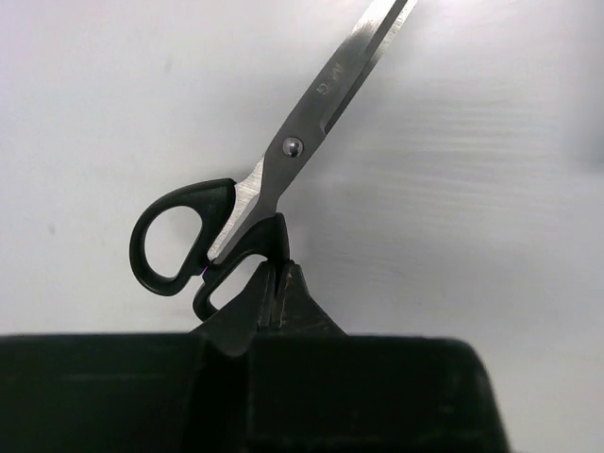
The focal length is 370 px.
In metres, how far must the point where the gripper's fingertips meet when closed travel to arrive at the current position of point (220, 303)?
0.12

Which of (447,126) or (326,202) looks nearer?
(447,126)

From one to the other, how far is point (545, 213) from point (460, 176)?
1.84 inches

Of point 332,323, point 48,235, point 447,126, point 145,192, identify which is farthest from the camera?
point 48,235

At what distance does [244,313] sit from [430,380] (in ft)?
0.21

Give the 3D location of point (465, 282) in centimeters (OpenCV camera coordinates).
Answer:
(9.6, 3.0, 20.7)

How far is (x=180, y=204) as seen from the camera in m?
0.14

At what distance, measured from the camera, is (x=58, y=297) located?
28.1 cm

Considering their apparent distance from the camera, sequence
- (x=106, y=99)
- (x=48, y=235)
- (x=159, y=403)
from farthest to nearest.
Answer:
(x=48, y=235) → (x=106, y=99) → (x=159, y=403)

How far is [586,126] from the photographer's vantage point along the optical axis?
16.2 centimetres

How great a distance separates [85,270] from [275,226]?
192mm

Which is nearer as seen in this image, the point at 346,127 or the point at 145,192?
the point at 346,127

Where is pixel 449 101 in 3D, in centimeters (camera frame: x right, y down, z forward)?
(7.1, -5.9, 16.8)

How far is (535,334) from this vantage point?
212mm

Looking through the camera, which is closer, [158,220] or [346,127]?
[346,127]

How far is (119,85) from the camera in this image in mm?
197

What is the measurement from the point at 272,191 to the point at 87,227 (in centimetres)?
17.5

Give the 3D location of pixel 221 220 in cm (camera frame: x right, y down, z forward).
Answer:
(-2.8, -0.4, 14.0)

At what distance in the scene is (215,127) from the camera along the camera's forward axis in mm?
196

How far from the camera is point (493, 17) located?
0.15m

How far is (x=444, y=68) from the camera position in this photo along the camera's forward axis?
16.3cm

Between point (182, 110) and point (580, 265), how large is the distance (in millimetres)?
223

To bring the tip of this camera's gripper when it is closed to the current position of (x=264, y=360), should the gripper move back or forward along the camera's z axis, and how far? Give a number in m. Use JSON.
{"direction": "back", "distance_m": 0.111}

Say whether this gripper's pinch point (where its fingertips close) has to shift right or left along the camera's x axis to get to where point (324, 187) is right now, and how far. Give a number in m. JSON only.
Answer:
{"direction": "right", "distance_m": 0.021}

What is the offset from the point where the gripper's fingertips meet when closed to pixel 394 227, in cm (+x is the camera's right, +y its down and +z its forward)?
(6.0, -1.8, 5.2)

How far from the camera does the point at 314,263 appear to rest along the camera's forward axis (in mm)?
222
